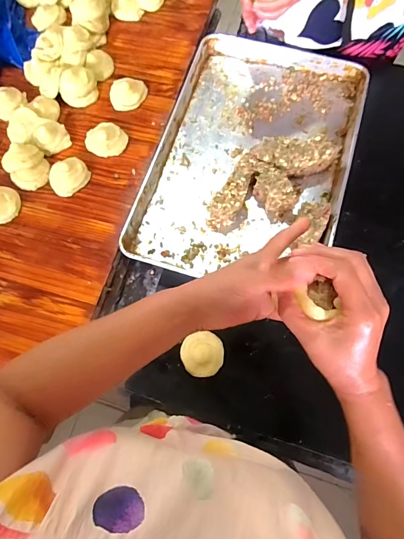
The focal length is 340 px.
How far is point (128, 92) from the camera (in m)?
0.795
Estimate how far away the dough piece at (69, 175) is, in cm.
73.9
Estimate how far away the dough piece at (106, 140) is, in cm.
76.0
